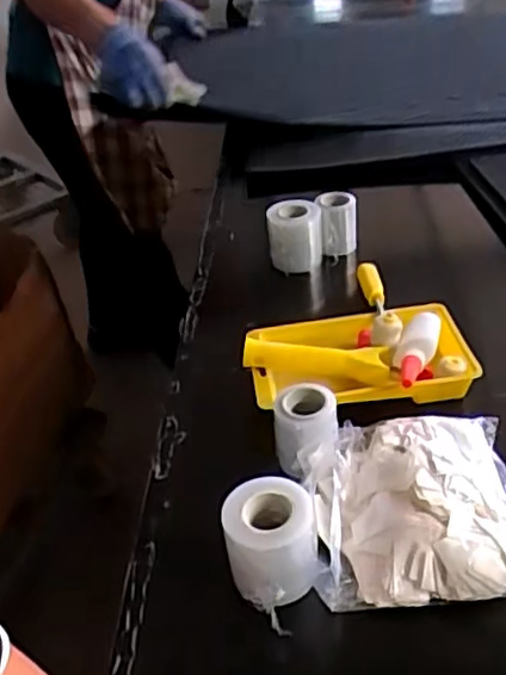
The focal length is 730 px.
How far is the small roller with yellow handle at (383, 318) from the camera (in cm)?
74.4
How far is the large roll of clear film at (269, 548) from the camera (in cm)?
51.0
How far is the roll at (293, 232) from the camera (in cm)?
87.6
